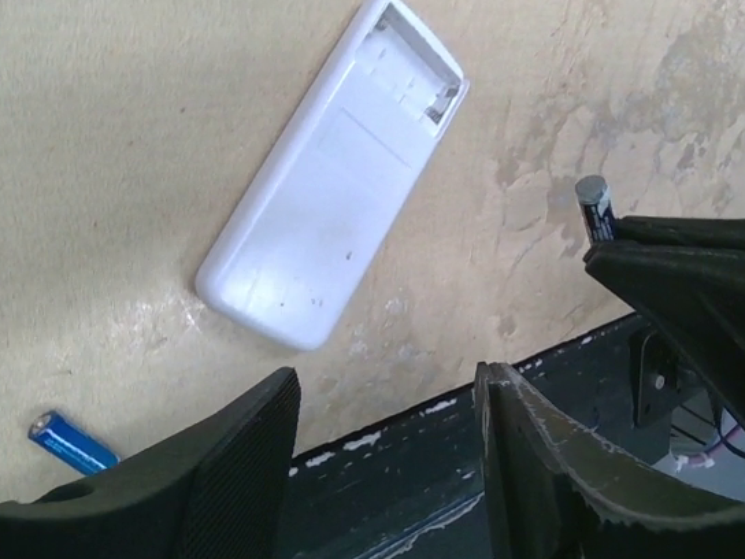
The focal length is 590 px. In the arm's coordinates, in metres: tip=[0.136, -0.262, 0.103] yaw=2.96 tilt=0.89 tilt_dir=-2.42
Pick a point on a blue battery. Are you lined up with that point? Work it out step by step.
Blue battery: pixel (56, 435)
Spot straight below the gripper: (271, 312)
Error right in the image ≈ -0.066 m
Error up in the image ≈ -0.032 m
Image right, in the arm's axes = (cos(yaw), sin(yaw)) = (cos(2.96), sin(2.96)) = (-0.984, 0.181)
Image up, in the arm's axes = (-sin(yaw), cos(yaw)) = (-0.181, -0.984)
Move = error right × image right + error up × image up = -0.066 × (-0.984, 0.181) + (-0.032) × (-0.181, -0.984) = (0.071, 0.020) m
Goal = tip + move = (0.136, -0.262) + (0.071, 0.020) = (0.207, -0.242) m
Distance to move = √(0.071² + 0.020²) = 0.074 m
Lined up (within 0.02 m)? 0.074 ≥ 0.02, so no
